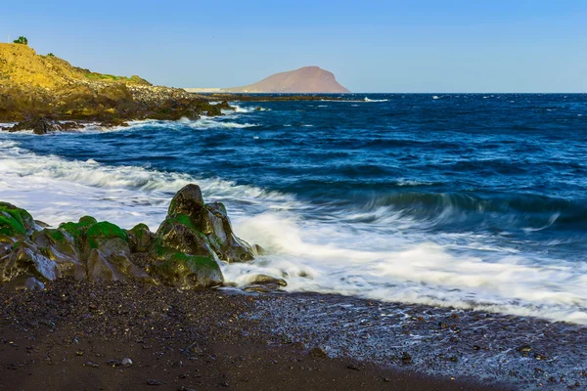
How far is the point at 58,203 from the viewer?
1120 centimetres

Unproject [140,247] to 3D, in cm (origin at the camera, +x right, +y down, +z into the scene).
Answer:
(-204, 70, 722)

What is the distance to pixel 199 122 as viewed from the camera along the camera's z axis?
4269 centimetres

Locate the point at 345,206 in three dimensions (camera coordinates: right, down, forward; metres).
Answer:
(1.26, 0.27, 13.05)

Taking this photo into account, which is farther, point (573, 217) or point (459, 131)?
point (459, 131)

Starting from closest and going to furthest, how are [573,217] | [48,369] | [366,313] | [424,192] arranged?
[48,369], [366,313], [573,217], [424,192]

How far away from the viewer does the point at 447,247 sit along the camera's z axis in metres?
9.05

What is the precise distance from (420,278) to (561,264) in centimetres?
258

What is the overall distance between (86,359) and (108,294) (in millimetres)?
1517

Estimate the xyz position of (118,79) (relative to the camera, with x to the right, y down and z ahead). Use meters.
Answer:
(-23.58, -15.65, 73.12)

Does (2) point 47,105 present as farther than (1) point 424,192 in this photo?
Yes

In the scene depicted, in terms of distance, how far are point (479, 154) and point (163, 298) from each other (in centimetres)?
2020

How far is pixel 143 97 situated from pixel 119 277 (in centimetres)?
5275

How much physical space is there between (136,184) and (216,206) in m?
7.27

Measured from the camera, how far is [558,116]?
50.7 meters

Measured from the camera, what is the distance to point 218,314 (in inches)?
212

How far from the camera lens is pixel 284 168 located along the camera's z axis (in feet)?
63.3

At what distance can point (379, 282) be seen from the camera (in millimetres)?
6828

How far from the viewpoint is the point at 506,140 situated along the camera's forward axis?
1166 inches

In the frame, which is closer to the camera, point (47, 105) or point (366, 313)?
point (366, 313)

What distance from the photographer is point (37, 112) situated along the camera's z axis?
3747cm

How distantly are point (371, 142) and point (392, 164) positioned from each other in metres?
8.55

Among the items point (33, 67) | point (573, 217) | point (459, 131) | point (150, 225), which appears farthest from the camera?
point (33, 67)
